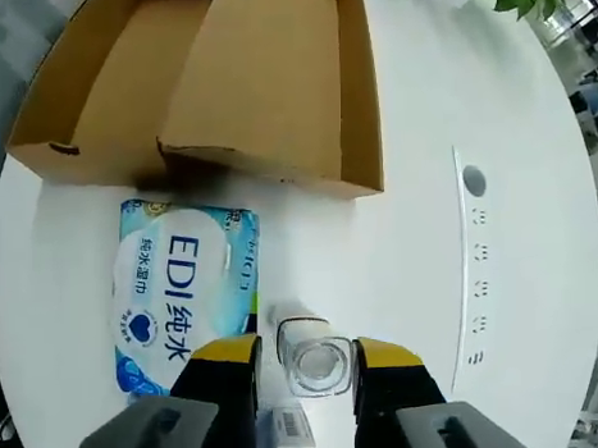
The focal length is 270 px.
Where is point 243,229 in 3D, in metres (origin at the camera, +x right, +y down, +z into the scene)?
(-0.035, 0.004, 0.173)

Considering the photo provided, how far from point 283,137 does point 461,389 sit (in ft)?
1.087

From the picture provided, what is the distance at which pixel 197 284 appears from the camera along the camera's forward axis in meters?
0.146

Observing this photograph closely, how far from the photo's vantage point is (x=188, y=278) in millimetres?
145

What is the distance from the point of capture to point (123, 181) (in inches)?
7.49

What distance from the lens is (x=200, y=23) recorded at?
9.67 inches

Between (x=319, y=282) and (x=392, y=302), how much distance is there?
74 mm

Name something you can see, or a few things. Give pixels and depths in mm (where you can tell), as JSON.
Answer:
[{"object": "wipes pack", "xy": [182, 293], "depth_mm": 142}, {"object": "clear bottle", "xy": [314, 359]}]

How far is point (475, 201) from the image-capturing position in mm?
273

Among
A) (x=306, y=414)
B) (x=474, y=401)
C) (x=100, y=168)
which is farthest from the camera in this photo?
(x=474, y=401)

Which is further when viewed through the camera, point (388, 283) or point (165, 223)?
point (388, 283)

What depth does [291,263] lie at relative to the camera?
0.224m

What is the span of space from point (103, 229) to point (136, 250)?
0.096 metres

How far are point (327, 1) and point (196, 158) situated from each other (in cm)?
28.1

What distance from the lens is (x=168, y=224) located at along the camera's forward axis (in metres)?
0.151

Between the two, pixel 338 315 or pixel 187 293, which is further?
pixel 338 315

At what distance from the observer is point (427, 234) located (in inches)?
9.92

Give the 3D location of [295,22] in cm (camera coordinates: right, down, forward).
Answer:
(-0.5, -20.1, 21.6)
